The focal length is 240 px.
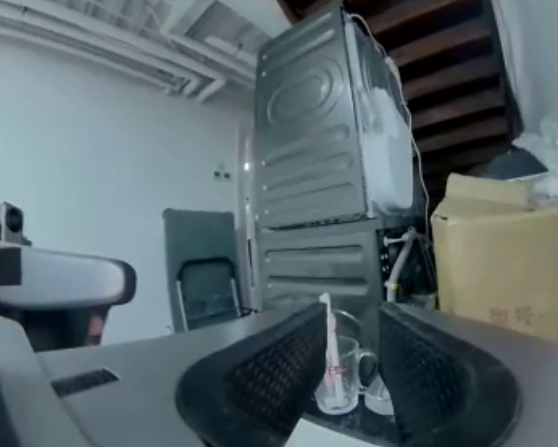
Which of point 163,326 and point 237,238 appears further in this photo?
point 237,238

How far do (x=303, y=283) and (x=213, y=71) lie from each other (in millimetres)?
1920

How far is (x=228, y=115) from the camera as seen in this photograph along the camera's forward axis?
8.332 ft

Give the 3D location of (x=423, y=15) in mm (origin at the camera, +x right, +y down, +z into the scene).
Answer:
(780, -1252, 948)

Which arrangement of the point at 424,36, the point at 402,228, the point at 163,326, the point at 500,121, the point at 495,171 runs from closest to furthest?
the point at 402,228, the point at 495,171, the point at 424,36, the point at 500,121, the point at 163,326

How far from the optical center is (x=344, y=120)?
0.677m

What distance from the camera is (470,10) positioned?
0.801m

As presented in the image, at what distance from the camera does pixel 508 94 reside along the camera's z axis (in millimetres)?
1045

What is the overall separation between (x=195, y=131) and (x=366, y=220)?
2.139 metres

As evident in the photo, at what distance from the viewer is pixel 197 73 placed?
196.3 cm

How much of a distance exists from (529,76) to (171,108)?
2893 mm

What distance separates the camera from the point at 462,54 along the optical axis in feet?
3.399

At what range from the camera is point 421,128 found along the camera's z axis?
5.300ft

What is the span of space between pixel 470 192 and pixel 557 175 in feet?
1.256

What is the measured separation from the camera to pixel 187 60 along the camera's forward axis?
1753mm

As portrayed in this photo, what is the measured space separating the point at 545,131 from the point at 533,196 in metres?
0.125

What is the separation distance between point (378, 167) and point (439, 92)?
1.334 meters

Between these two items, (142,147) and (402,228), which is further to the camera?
(142,147)

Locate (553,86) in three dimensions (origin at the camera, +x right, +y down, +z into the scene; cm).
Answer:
(126.7, -62.9, 54.5)

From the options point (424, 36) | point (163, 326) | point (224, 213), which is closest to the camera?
point (424, 36)

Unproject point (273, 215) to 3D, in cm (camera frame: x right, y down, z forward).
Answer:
(-2.1, -2.9, 90.6)

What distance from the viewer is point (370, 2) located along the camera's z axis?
1063 millimetres

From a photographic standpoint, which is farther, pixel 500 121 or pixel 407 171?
pixel 500 121
